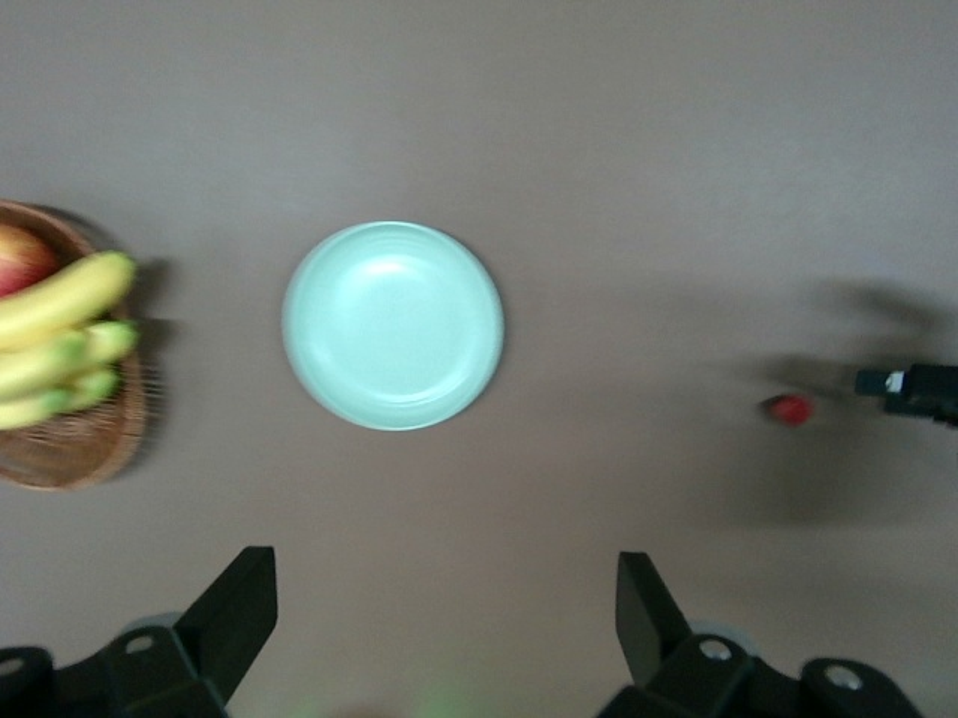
Is the plate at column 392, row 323 inside 56 cm of the manipulator's finger tips?
a) Yes
b) No

a) Yes

